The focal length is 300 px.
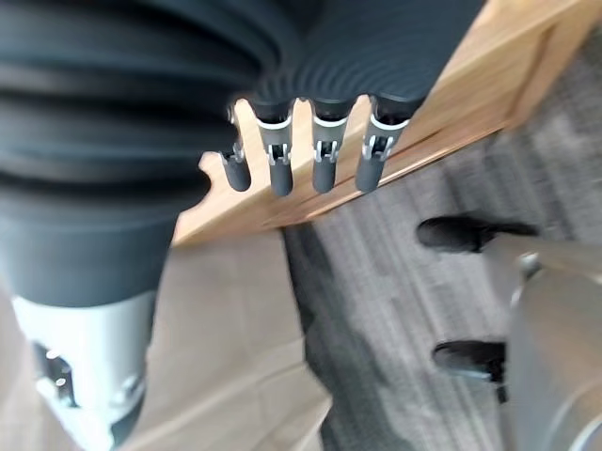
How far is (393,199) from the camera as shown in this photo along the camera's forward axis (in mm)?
593

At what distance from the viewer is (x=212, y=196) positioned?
284mm

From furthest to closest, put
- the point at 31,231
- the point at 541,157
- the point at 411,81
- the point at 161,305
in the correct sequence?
the point at 541,157 > the point at 161,305 > the point at 411,81 > the point at 31,231

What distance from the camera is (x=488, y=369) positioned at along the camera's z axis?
525mm

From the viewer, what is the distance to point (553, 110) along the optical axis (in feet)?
1.48

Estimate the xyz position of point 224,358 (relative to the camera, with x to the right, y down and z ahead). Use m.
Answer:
(-0.092, 0.173, 0.436)

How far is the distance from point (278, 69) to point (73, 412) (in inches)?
4.50

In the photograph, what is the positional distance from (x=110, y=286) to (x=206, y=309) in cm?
38.2

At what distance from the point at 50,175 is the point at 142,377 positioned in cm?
7.3

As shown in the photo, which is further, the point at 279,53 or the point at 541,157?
the point at 541,157

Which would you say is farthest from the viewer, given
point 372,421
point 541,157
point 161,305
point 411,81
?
point 372,421

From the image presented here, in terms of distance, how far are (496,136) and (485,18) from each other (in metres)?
0.43

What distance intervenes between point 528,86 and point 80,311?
0.38 meters

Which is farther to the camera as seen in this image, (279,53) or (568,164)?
(568,164)

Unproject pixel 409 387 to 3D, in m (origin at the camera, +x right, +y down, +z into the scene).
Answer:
(0.267, 0.322, 0.652)

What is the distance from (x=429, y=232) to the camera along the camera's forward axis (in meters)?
0.55

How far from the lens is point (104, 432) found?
0.320 ft

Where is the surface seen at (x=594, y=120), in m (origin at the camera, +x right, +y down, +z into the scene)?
(0.452, -0.176, 0.429)

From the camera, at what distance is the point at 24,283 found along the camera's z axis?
68mm

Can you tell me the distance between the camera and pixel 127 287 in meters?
0.08

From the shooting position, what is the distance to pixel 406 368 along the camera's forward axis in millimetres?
647

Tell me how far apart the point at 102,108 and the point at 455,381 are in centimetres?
73.1
